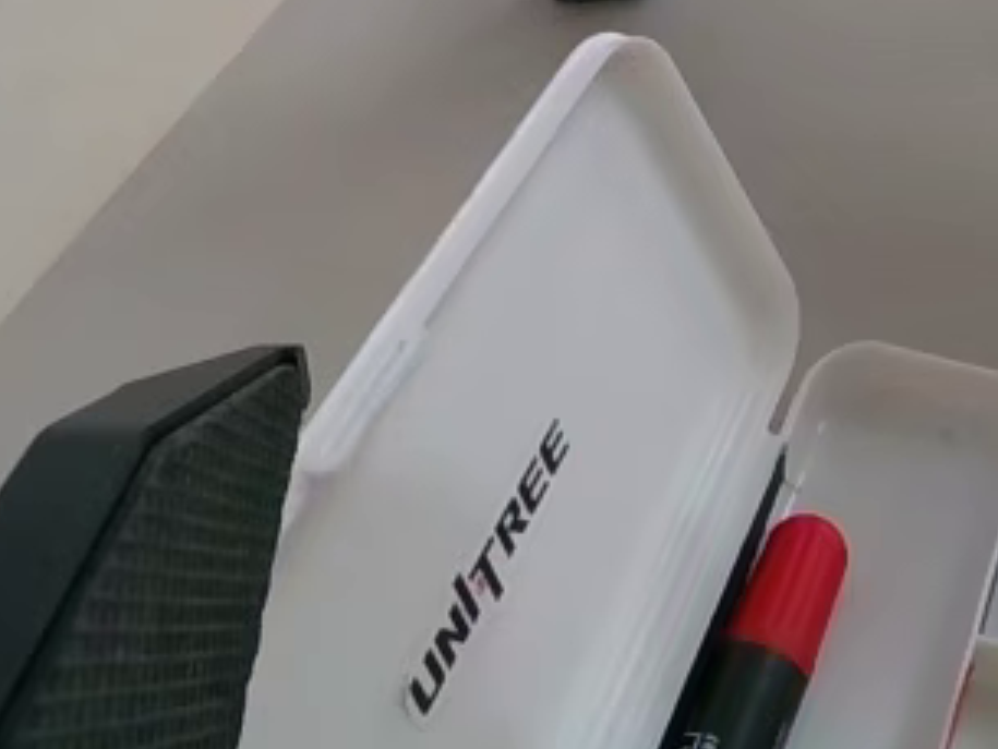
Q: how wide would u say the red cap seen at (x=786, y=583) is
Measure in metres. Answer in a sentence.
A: In reality, the red cap seen at (x=786, y=583) is 0.016 meters wide.
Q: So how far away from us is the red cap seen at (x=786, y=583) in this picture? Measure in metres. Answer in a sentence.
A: The camera depth at the red cap seen at (x=786, y=583) is 0.246 meters.
